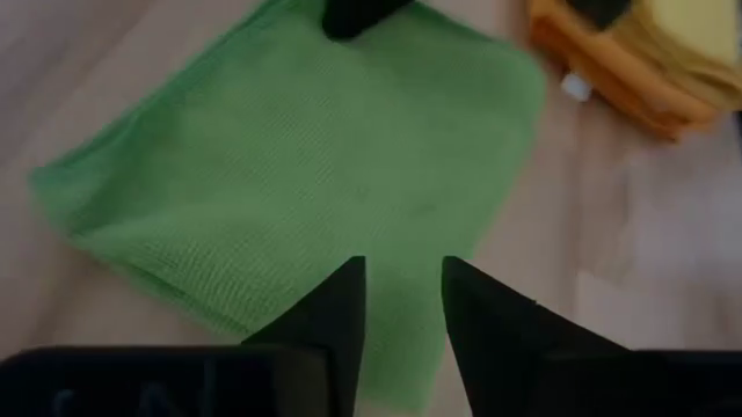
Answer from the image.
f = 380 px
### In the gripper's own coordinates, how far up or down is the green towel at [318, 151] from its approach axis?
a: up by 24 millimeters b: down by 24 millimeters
a

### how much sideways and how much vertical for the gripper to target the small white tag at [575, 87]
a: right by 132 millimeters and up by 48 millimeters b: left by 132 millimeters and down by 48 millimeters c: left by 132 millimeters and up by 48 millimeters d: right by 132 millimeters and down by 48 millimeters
a

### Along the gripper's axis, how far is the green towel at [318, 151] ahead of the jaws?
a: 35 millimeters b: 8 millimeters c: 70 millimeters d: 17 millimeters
c

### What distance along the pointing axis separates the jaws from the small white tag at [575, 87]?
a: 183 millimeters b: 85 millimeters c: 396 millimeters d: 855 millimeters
a

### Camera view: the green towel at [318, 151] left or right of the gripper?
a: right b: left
b

